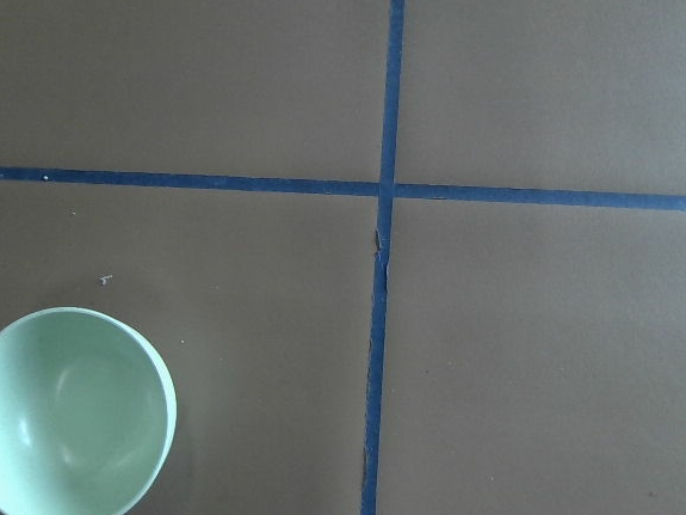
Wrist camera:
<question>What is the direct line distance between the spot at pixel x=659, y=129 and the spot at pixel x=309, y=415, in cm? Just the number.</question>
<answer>31.3</answer>
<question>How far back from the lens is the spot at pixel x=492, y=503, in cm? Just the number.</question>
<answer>36.8</answer>
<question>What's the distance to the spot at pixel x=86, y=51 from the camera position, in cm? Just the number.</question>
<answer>41.7</answer>
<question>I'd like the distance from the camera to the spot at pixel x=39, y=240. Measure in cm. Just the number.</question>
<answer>40.7</answer>
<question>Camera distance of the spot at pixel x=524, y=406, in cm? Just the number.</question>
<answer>37.2</answer>
